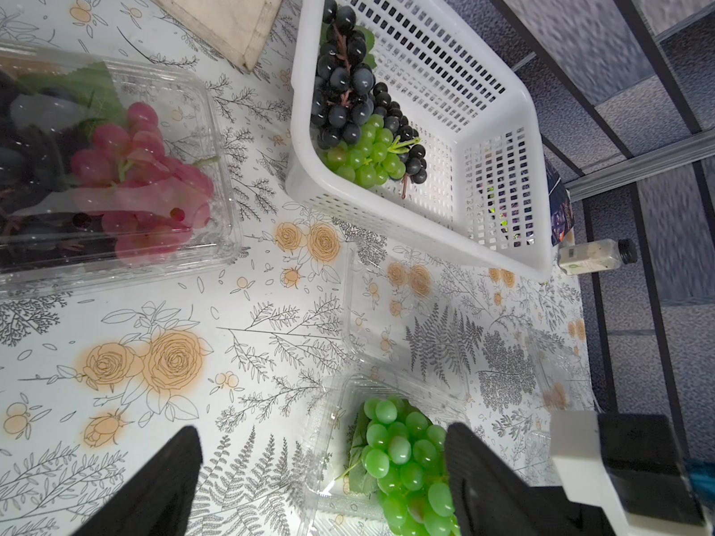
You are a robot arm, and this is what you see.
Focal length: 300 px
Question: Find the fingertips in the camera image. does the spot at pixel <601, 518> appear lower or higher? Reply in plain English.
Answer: In the camera image, the spot at pixel <601, 518> appears lower than the fingertips.

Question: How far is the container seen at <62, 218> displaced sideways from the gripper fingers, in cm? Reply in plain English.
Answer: The sideways correction needed to align the end effector with the container seen at <62, 218> is 14.1 cm left.

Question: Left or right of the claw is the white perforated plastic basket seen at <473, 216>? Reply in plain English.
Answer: In the photo, the white perforated plastic basket seen at <473, 216> is found to the right of the gripper.

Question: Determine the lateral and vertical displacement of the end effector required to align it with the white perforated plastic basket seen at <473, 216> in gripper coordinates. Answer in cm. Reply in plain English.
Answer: The alignment correction needed for the white perforated plastic basket seen at <473, 216> in the gripper frame is 22.0 cm right and 4.7 cm down.

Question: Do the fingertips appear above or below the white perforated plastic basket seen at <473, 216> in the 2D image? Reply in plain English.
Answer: The fingertips appear below the white perforated plastic basket seen at <473, 216> in the 2D image.

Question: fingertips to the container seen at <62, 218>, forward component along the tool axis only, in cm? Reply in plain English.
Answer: The axial distance from the jaws to the container seen at <62, 218> is 9.7 cm.

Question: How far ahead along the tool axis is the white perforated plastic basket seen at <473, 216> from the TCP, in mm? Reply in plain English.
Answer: Along the gripper's pointing direction, the white perforated plastic basket seen at <473, 216> lies ahead of the fingertips by 349 mm.

